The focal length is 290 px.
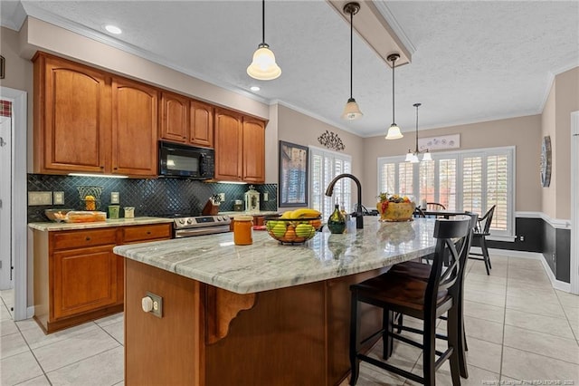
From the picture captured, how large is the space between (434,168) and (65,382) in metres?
6.56

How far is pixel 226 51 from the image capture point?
3145mm

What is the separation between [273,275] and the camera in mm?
901

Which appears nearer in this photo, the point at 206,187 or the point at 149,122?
the point at 149,122

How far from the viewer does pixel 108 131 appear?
3.01 metres

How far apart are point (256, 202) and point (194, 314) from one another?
373cm

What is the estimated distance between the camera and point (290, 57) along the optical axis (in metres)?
3.27

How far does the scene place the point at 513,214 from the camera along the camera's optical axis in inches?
212

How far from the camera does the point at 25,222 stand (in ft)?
8.89

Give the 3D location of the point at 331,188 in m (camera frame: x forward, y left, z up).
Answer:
(1.78, -0.26, 0.03)

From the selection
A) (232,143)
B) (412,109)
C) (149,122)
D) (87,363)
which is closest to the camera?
(87,363)

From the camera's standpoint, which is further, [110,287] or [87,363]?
[110,287]

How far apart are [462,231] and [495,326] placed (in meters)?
1.86

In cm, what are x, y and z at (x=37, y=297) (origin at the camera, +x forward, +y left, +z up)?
(269, 232, -96)

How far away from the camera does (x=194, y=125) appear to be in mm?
3785

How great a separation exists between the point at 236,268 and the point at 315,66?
10.2 ft

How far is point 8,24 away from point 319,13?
2807 millimetres

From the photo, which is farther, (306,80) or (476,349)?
(306,80)

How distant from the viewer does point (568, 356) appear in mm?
2117

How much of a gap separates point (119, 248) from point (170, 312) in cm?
45

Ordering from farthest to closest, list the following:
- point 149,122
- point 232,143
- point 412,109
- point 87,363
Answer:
point 412,109 > point 232,143 > point 149,122 > point 87,363

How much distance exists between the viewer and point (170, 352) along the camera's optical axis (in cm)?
113

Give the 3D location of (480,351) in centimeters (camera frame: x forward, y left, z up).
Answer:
(220, -144, -119)
